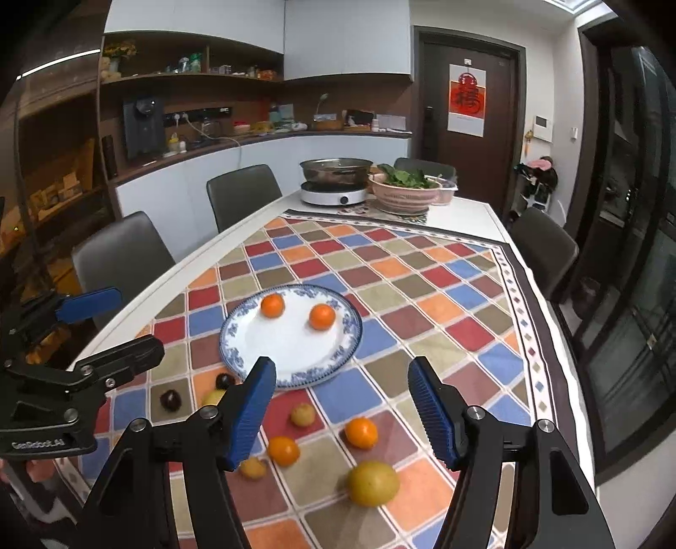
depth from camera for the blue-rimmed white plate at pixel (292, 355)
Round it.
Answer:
Approx. 35 cm
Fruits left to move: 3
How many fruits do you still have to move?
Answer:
I still have 3 fruits to move.
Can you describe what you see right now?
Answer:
I see a kitchen dining table with fruit scattered on it, a plate, a pot and a bowl of leafy greens, with chairs and cabinets around it.
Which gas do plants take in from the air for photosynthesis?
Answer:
Carbon dioxide
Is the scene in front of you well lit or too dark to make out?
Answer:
Well lit
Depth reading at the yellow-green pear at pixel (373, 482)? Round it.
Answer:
Approx. 18 cm
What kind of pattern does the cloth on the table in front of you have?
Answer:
It has a multicoloured checkered pattern of diamond-like tiles.
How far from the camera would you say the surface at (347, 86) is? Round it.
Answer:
Approx. 171 cm
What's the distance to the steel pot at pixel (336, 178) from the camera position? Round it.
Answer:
Approx. 80 cm
